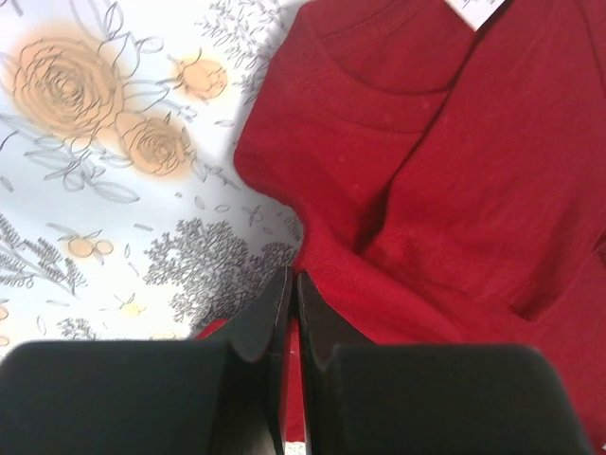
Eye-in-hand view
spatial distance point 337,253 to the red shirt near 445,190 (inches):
3.3
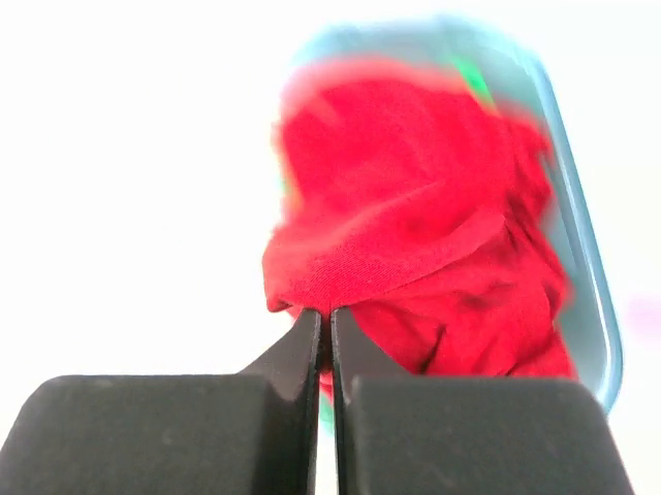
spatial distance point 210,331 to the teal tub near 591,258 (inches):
13.2
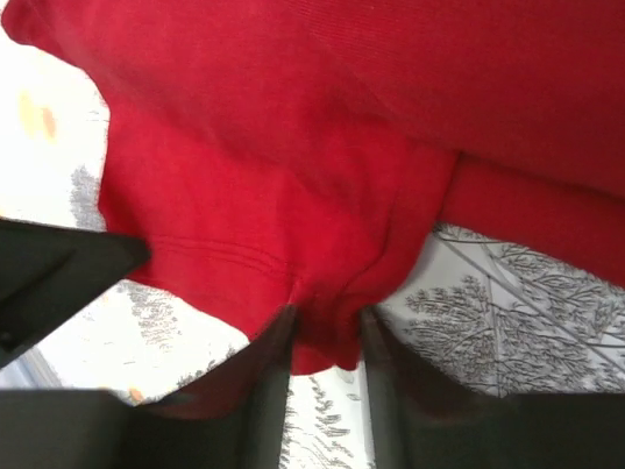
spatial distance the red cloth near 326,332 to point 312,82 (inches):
3.2
